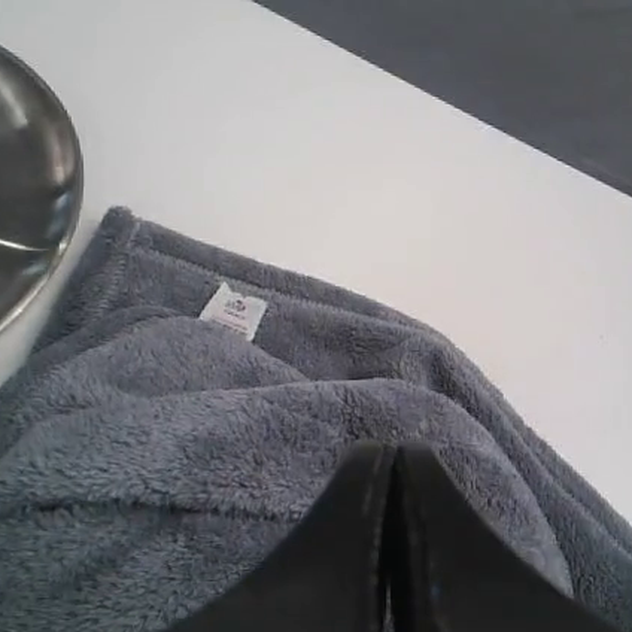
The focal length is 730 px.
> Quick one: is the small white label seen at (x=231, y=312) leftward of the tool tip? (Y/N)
Y.
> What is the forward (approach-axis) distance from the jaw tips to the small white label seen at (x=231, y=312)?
25.5 cm.
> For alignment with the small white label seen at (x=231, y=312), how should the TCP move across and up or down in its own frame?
Left: 7.5 cm / down: 5.1 cm.
